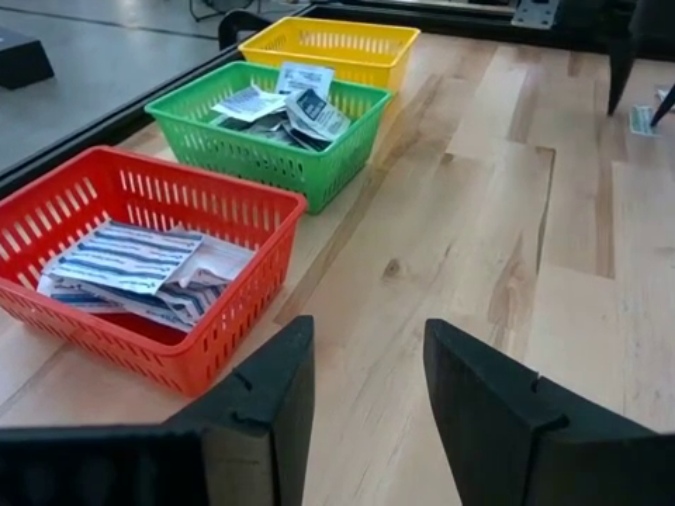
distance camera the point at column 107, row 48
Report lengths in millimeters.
Approximately 3176 millimeters.

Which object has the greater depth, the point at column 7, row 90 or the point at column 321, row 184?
The point at column 7, row 90 is farther.

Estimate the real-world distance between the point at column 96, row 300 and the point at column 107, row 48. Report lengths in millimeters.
I'd say 3619 millimeters.

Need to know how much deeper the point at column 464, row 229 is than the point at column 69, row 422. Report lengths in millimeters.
Roughly 106 millimeters.

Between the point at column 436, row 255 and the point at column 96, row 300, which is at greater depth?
My answer is the point at column 436, row 255.

